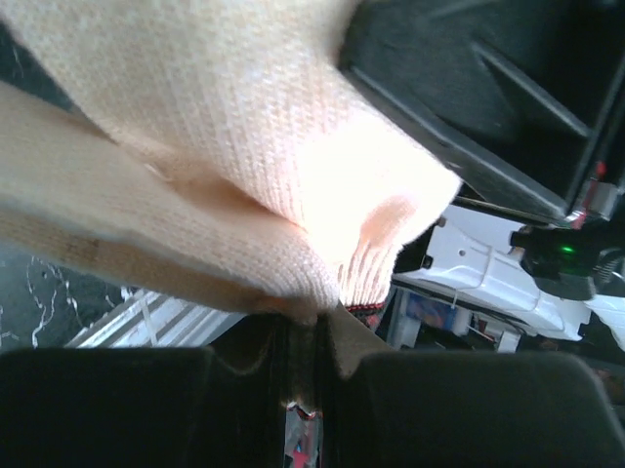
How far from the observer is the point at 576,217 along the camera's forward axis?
0.352 feet

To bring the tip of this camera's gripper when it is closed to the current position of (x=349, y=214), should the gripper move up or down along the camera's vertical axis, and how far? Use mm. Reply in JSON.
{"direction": "up", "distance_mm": 25}

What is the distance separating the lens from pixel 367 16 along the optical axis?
6.5 cm

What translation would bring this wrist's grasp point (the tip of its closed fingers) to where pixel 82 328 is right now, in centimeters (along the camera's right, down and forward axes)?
(-13.3, 3.6, 7.8)

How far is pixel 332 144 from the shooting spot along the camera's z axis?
0.081 meters

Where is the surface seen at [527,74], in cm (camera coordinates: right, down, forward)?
(5.7, -4.1, 9.6)

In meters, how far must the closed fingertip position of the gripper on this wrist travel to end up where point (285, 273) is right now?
0.059

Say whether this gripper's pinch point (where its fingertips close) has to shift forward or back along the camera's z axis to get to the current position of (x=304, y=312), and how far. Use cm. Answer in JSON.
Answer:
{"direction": "back", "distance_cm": 4.9}

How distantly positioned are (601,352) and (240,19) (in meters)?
0.479

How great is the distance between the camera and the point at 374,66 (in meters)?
0.066

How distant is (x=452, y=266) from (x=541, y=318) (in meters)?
0.119

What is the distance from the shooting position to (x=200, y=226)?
85 millimetres

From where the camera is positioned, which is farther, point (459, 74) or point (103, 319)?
point (103, 319)

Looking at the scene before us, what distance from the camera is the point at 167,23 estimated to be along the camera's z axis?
2.49 inches

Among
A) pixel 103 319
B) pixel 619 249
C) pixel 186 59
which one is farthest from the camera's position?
pixel 103 319

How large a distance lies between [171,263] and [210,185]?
2.1cm

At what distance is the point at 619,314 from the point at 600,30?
29.5 cm

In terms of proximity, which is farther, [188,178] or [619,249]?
[619,249]

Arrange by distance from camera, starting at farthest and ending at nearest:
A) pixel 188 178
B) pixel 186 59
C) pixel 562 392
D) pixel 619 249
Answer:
pixel 619 249, pixel 188 178, pixel 186 59, pixel 562 392

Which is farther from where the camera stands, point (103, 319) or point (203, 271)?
point (103, 319)

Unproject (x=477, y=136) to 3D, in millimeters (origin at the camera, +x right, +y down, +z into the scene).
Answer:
(40, -24, 89)

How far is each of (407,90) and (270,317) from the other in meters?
0.063

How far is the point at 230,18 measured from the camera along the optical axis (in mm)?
63

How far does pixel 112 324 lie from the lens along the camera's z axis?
0.815 feet

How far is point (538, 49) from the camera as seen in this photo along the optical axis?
0.097 meters

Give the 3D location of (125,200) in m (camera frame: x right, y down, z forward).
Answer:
(-0.038, -0.008, 0.081)
